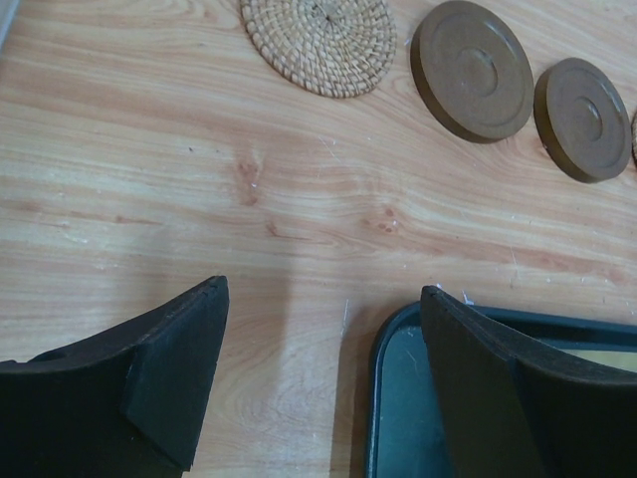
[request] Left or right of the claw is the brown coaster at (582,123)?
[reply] right
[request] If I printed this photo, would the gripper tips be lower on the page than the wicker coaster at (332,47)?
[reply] yes
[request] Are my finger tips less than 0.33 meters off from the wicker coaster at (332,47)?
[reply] yes
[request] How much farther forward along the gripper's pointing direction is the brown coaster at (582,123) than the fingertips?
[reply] 211 millimeters
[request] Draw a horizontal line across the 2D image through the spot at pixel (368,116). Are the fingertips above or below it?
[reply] below
